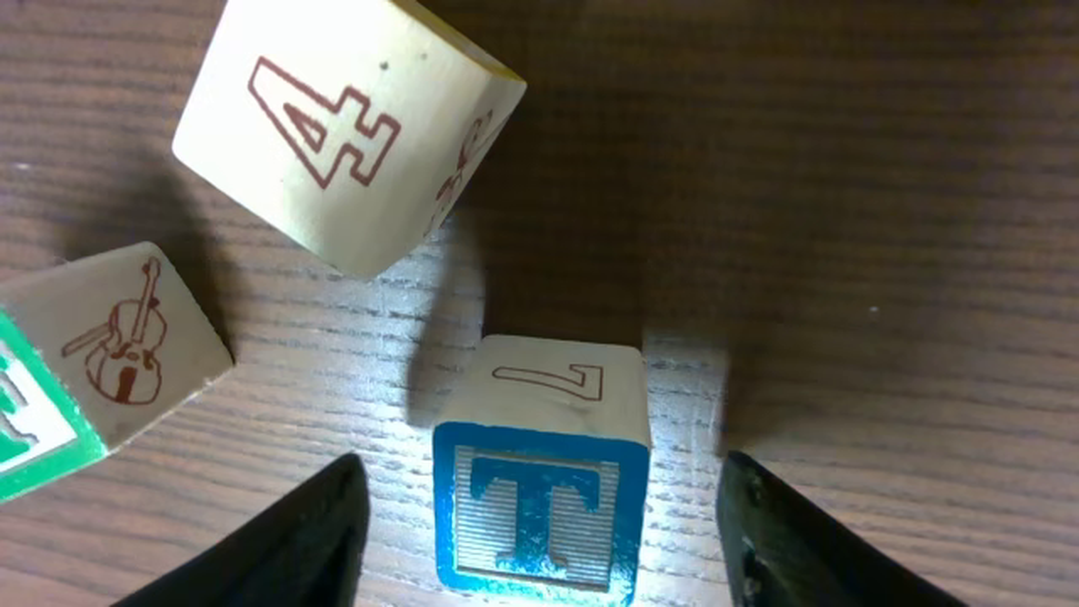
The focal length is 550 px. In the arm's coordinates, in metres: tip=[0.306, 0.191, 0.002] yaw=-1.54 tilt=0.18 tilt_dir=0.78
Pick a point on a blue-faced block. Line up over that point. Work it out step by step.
Blue-faced block: at (542, 430)
Spot straight below the gripper: (533, 502)
Error right in the image ≈ 0.003 m
Error up in the image ≈ 0.021 m
Image right, in the arm's axes = (cos(yaw), sin(yaw)) = (cos(-1.54), sin(-1.54)) = (0.031, -1.000)
Image up, in the arm's axes = (-sin(yaw), cos(yaw)) = (1.000, 0.031)
Move = error right × image right + error up × image up = 0.003 × (0.031, -1.000) + 0.021 × (1.000, 0.031) = (0.021, -0.002) m
Target = tip + move = (0.306, 0.191) + (0.021, -0.002) = (0.327, 0.189) m
Length of the move = √(0.021² + (-0.002)²) = 0.021 m
Already lined up (within 0.02 m)? 0.021 ≥ 0.02, so no
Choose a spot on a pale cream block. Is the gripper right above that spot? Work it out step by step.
Pale cream block: at (349, 103)
Spot straight below the gripper: (533, 502)
Error right in the image ≈ -0.019 m
Error up in the image ≈ 0.064 m
Image right, in the arm's axes = (cos(yaw), sin(yaw)) = (cos(-1.54), sin(-1.54)) = (0.031, -1.000)
Image up, in the arm's axes = (-sin(yaw), cos(yaw)) = (1.000, 0.031)
Move = error right × image right + error up × image up = -0.019 × (0.031, -1.000) + 0.064 × (1.000, 0.031) = (0.063, 0.021) m
Target = tip + move = (0.306, 0.191) + (0.063, 0.021) = (0.369, 0.212) m
Length of the move = √(0.063² + 0.021²) = 0.066 m
Lined up (within 0.02 m)? 0.066 ≥ 0.02, so no
